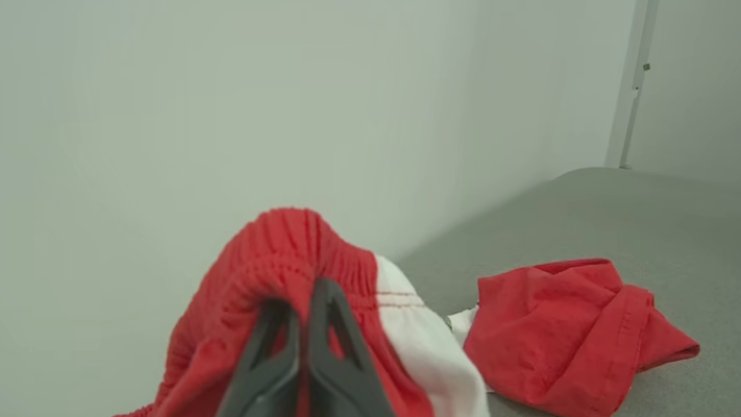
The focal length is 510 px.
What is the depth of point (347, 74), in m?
0.663
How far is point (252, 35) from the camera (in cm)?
54.1
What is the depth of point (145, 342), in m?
0.572
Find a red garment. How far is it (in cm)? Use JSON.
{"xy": [571, 329], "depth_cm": 47.8}
